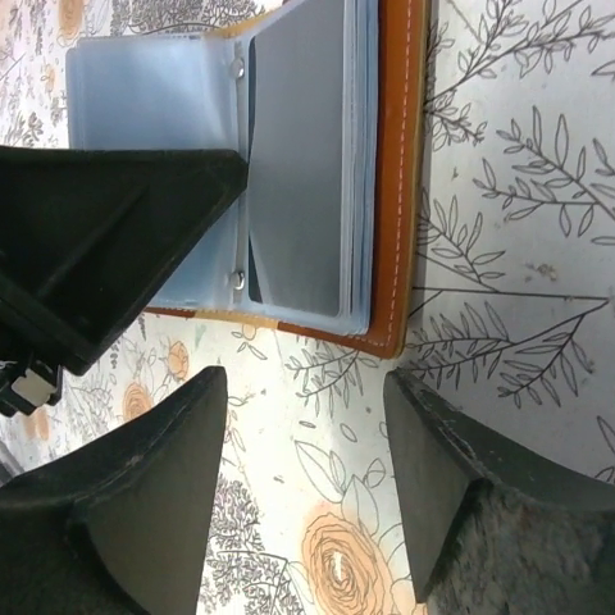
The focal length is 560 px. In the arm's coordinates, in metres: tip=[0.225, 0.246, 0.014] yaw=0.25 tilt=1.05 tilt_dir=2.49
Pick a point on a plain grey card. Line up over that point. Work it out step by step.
Plain grey card: pixel (295, 173)
Spot straight below the gripper: (360, 369)
Error right in the picture ≈ -0.017 m
Error up in the picture ≈ 0.057 m
Picture right, in the arm's axes = (cos(yaw), sin(yaw)) = (cos(0.25), sin(0.25)) = (0.969, 0.247)
Picture up, in the arm's axes = (-sin(yaw), cos(yaw)) = (-0.247, 0.969)
Move = error right × picture right + error up × picture up = -0.017 × (0.969, 0.247) + 0.057 × (-0.247, 0.969) = (-0.031, 0.051) m
Target = tip + move = (0.225, 0.246) + (-0.031, 0.051) = (0.194, 0.297) m
Distance to move = √((-0.031)² + 0.051²) = 0.060 m
Lined up already (within 0.02 m)? 0.060 ≥ 0.02, so no
